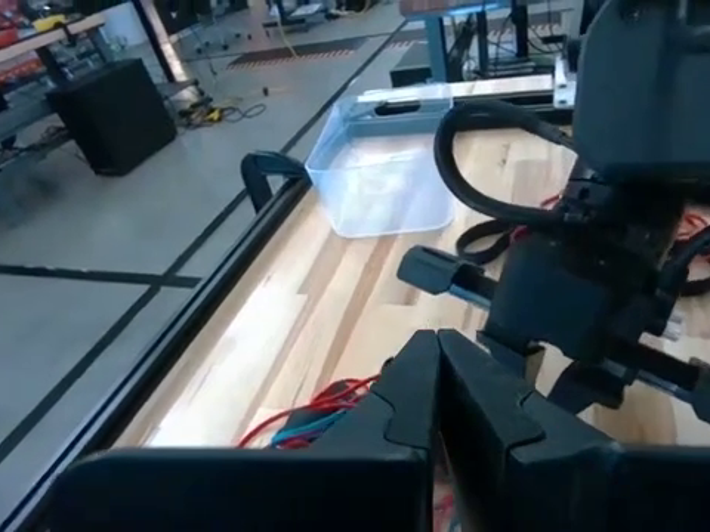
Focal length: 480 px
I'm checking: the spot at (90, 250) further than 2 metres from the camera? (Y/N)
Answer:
Y
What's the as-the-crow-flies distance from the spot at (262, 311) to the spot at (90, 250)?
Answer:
2.43 metres
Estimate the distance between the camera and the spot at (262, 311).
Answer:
0.43 metres
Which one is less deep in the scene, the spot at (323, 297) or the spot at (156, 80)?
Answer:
The spot at (323, 297)
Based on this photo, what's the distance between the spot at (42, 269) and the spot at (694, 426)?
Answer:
2.83 metres
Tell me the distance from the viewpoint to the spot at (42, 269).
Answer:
2.49 metres
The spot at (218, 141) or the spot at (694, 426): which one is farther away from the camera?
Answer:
The spot at (218, 141)
